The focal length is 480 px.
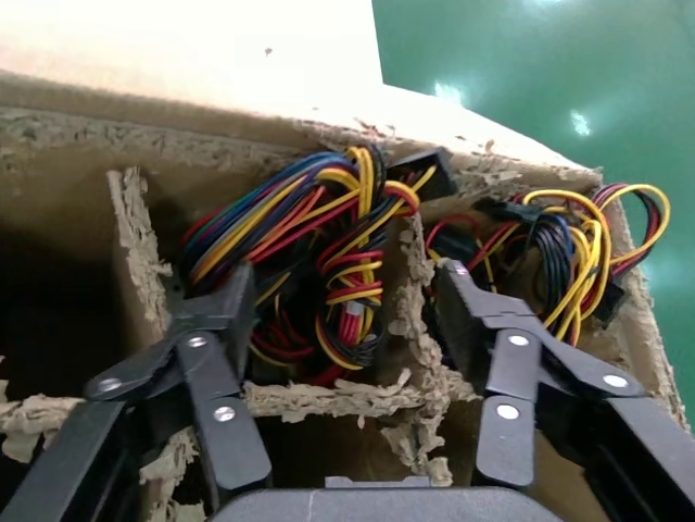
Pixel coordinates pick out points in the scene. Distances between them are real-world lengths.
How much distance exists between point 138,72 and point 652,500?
0.169 m

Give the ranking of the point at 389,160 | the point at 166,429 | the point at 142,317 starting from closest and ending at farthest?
the point at 166,429, the point at 142,317, the point at 389,160

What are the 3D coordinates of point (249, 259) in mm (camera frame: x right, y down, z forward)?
(-33, -1, 157)

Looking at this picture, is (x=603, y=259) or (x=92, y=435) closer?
(x=92, y=435)

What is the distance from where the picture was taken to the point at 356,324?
0.167 metres

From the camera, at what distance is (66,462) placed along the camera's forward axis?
76 millimetres

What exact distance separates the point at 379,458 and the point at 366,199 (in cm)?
10.3

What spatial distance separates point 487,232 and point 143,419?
0.171 m

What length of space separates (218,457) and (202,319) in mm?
49

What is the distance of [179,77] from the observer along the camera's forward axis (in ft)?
0.509

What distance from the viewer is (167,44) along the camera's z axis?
172 millimetres

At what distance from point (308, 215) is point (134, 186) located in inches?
2.26

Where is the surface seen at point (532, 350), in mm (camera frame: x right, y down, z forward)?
(42, 20, 111)

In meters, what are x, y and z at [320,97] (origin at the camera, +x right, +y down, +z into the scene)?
(-0.011, -0.064, 0.185)

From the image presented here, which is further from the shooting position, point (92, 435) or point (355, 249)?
point (355, 249)

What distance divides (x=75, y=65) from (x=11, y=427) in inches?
4.14

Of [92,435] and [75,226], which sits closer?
[92,435]

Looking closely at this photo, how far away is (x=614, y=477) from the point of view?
0.303 feet

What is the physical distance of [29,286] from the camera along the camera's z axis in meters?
0.226

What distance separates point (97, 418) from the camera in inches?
3.41

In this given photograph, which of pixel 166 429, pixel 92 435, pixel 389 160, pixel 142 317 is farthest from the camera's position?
pixel 389 160

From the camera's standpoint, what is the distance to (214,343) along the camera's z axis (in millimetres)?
109

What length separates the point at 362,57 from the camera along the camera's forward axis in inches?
21.80
